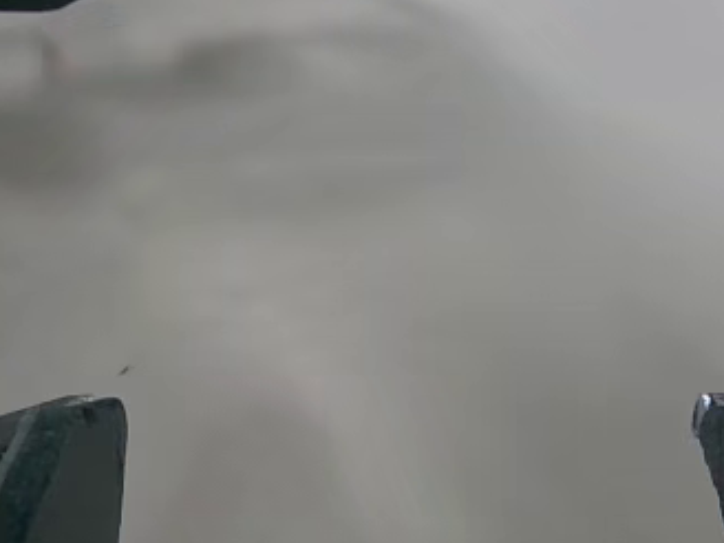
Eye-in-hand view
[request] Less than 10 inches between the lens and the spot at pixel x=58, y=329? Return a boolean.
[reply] true
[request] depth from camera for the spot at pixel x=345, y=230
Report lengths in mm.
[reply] 181 millimeters
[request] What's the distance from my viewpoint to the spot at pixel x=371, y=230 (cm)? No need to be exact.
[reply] 18 centimeters
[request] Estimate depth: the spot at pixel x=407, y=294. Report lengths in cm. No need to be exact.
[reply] 16 centimeters
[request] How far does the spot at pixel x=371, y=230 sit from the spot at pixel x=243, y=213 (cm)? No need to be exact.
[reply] 3 centimeters
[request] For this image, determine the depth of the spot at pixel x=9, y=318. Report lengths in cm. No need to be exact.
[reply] 18 centimeters
